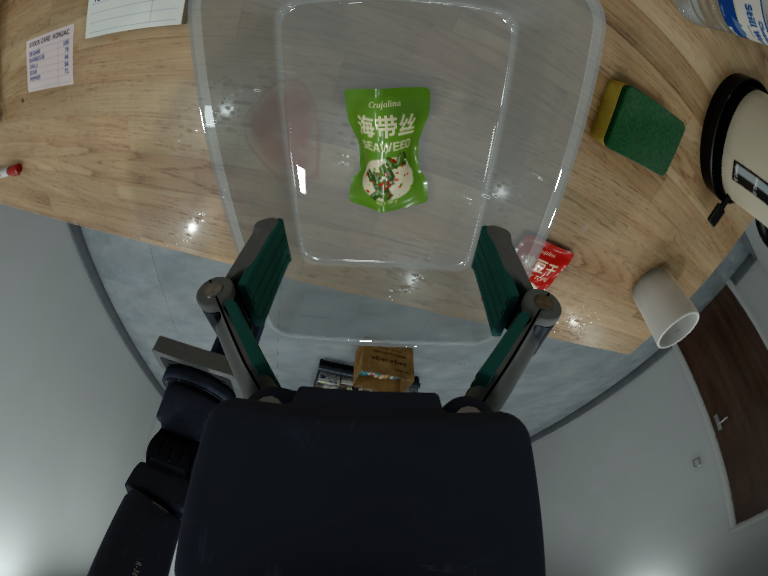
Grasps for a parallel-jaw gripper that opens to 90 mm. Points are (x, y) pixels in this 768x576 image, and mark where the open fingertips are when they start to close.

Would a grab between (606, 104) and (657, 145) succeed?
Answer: No

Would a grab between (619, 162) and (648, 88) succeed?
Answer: Yes

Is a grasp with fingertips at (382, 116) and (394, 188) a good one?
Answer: No

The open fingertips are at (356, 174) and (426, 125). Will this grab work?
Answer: No

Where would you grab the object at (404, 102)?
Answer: [[346, 148], [434, 153]]

